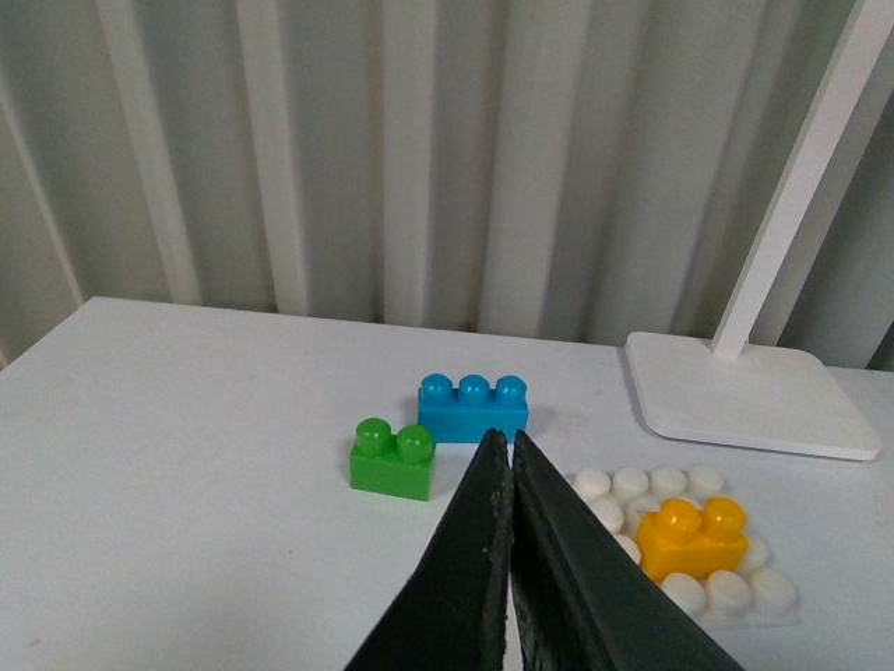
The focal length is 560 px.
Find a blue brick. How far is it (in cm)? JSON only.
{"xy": [457, 415], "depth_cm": 48.2}
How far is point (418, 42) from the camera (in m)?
0.53
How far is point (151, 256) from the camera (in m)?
0.71
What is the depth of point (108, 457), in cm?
46.9
